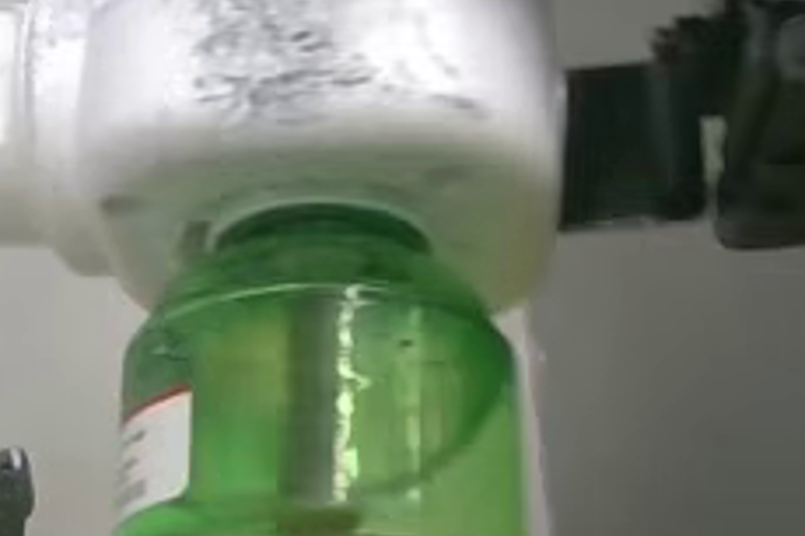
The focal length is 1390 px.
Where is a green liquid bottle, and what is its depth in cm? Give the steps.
Position in the image: (323, 390)
Opposite edges: (124, 415), (519, 415)
Size in the image = 519 - 124 = 395 px
True size ≈ 3.5 cm
Distance = focal length · true size / size in the image = 1390 · 3.5 / 395 = 12.3 cm
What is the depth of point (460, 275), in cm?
13.0
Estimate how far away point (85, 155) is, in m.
0.12
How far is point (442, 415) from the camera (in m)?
0.12
